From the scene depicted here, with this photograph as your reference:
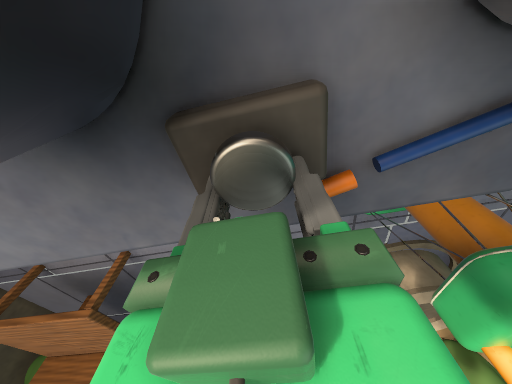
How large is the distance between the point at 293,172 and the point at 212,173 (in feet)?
0.166

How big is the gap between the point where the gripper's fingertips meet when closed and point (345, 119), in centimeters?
9.1

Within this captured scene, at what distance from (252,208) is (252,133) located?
0.052 meters

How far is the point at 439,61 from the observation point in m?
0.135

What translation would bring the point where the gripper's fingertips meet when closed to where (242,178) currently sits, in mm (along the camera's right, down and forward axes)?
(-10, 4, -41)

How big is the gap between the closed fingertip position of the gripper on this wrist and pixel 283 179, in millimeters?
43

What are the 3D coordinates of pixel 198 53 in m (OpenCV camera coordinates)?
(-0.041, -0.098, 0.130)

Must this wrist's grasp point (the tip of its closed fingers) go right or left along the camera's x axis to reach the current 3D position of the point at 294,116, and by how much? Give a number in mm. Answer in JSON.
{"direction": "right", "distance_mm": 25}

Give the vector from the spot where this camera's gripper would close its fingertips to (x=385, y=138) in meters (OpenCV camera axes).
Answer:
(0.118, -0.037, 0.013)

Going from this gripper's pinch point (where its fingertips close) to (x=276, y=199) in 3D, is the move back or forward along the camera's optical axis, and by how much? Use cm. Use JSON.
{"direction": "back", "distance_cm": 3.0}

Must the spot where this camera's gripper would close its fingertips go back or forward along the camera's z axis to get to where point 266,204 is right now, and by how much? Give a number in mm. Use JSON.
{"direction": "back", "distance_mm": 27}

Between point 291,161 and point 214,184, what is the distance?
5.1 centimetres

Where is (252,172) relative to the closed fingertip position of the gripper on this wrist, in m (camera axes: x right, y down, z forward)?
(-0.004, 0.000, -0.044)

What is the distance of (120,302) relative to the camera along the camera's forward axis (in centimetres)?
219.0

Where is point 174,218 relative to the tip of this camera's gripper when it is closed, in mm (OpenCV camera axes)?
(-102, 45, 70)

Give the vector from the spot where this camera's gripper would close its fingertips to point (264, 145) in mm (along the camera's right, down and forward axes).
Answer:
(3, -14, -54)

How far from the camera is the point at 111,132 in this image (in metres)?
0.163

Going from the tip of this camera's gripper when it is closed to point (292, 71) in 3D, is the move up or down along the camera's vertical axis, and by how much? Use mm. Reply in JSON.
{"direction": "up", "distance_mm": 78}

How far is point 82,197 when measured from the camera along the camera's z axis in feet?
0.674

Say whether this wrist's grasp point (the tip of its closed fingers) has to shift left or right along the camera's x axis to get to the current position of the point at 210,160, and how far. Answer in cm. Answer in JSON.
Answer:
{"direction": "left", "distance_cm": 3.8}
